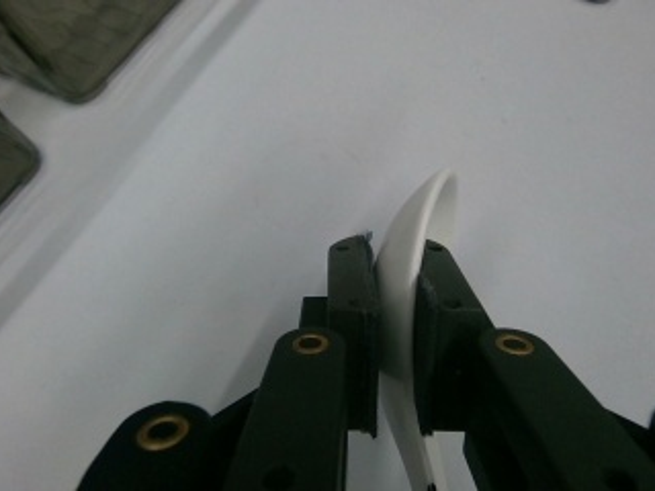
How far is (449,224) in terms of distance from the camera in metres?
0.140

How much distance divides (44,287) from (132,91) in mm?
84

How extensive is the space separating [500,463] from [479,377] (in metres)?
0.012

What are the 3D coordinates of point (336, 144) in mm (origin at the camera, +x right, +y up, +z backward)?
(3, 37, -162)

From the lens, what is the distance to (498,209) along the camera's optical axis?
0.146m

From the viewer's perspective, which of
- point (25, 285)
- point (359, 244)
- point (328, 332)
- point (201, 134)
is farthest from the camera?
point (201, 134)

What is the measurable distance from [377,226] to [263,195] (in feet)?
0.135

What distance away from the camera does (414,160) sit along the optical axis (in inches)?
6.15

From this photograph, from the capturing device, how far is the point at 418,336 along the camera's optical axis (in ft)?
0.274

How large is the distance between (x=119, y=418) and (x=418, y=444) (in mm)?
87

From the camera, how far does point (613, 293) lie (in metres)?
0.131

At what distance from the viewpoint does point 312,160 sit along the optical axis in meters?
0.159

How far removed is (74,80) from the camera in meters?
0.167

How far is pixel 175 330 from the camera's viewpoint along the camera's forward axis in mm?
136

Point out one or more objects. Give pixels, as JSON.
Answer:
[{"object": "spoon", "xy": [424, 219]}]

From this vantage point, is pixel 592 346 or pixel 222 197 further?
pixel 222 197

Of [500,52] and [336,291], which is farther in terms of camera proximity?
[500,52]

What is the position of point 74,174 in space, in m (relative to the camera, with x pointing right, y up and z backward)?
(-0.092, 0.026, -0.164)
